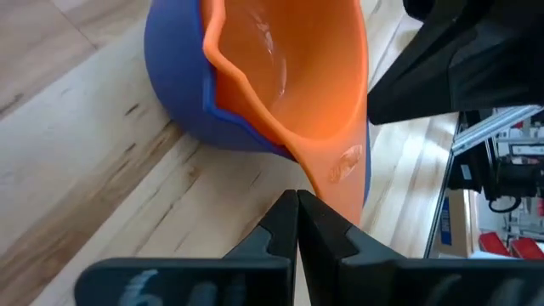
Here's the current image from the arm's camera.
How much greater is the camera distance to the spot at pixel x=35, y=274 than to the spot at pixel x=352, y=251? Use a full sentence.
In this image, the spot at pixel x=35, y=274 is behind the spot at pixel x=352, y=251 by roughly 1.0 inches.

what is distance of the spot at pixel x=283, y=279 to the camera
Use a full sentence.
The spot at pixel x=283, y=279 lies at roughly 1.4 inches from the camera.

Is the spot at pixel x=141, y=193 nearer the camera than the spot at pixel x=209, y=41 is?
no

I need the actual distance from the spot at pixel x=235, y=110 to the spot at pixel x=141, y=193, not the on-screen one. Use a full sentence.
Between the spot at pixel x=235, y=110 and the spot at pixel x=141, y=193, the distance is 2.2 inches.

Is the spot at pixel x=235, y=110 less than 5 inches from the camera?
yes

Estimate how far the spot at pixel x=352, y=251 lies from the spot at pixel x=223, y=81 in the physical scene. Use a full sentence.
The spot at pixel x=352, y=251 lies at a distance from the spot at pixel x=223, y=81 of about 2.2 inches.

